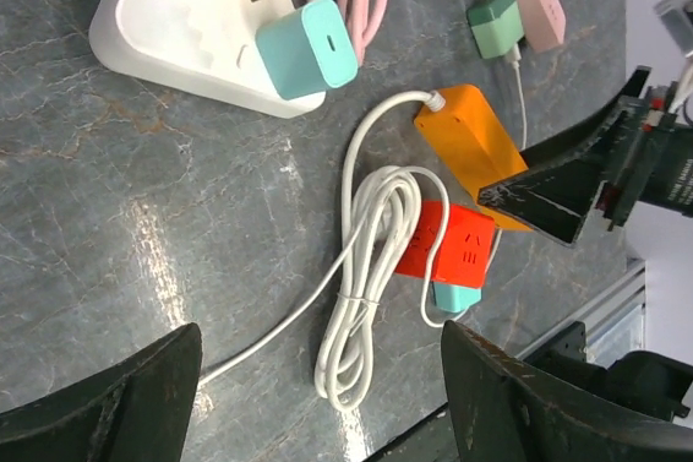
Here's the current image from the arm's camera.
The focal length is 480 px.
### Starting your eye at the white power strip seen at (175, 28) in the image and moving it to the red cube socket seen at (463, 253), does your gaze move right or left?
right

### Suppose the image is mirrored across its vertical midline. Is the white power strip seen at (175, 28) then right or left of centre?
right

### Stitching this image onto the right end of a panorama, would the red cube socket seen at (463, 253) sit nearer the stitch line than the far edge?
no

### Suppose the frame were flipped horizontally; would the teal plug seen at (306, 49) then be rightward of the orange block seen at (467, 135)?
yes

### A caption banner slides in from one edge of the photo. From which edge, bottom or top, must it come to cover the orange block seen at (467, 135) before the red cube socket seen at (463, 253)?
top

